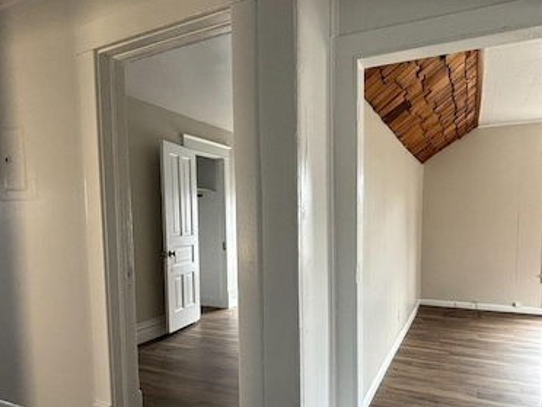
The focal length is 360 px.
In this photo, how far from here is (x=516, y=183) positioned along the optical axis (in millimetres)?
4675

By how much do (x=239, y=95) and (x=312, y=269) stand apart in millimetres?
744

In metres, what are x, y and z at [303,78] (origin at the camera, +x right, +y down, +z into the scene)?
(0.14, -0.46, 1.42)

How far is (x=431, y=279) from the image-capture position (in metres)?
5.09

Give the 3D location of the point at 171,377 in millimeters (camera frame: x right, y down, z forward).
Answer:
(-788, 1416, 2839)

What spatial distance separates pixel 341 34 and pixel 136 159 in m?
2.72

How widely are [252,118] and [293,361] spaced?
94cm

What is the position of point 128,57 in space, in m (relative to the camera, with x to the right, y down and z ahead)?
(-0.67, -0.68, 1.93)

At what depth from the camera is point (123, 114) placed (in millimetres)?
2004

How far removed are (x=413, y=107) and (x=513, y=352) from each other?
250 cm

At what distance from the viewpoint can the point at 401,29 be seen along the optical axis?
161cm

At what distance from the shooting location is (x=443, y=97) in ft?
10.2

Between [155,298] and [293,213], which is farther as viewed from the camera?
[155,298]

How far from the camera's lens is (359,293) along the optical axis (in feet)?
5.53

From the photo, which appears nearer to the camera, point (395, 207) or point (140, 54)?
point (140, 54)

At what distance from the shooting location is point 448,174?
509 centimetres

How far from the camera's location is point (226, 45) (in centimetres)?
268

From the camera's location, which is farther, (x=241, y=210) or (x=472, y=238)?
(x=472, y=238)

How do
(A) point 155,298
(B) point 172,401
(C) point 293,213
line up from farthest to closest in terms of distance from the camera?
(A) point 155,298 > (B) point 172,401 > (C) point 293,213

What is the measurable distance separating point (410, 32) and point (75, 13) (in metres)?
1.61

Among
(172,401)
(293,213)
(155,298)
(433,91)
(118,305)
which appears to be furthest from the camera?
(155,298)

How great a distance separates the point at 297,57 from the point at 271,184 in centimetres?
46

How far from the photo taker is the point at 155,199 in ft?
13.4
